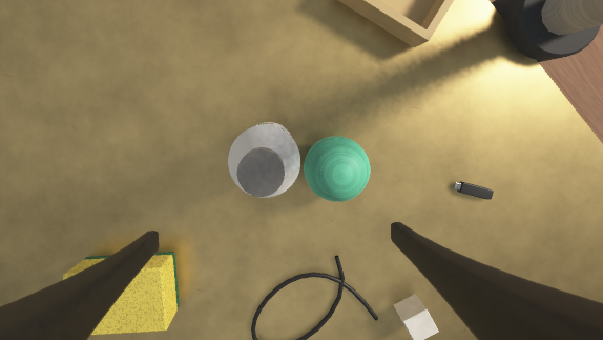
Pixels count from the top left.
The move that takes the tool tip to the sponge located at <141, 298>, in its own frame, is 0.137 metres to the left, 0.139 metres down and 0.182 metres forward.
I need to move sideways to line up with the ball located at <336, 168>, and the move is 0.058 metres to the right.
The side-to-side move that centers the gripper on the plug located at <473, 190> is 0.224 metres to the right.
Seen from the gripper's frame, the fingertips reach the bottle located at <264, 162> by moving 0.006 metres to the left, 0.019 metres up and 0.067 metres forward.
